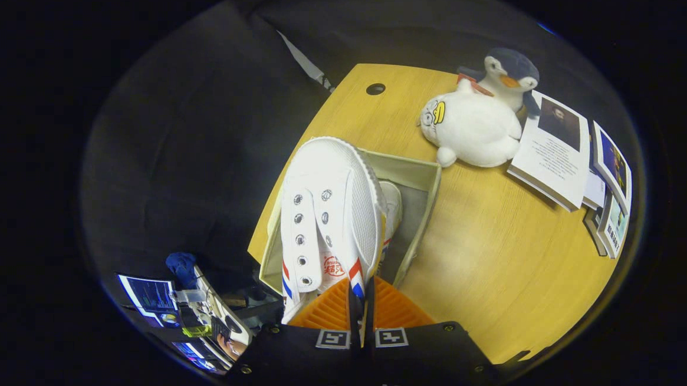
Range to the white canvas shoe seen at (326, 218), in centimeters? 12.9 centimeters from the camera.
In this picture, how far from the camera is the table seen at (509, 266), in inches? Around 9.5 inches.
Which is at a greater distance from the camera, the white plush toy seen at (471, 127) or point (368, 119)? That would be point (368, 119).
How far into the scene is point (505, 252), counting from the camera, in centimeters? Roughly 25.5 centimeters from the viewpoint.
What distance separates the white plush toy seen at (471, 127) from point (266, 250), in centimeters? It's about 39.5 centimeters.
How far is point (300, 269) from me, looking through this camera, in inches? Its depth is about 5.0 inches.
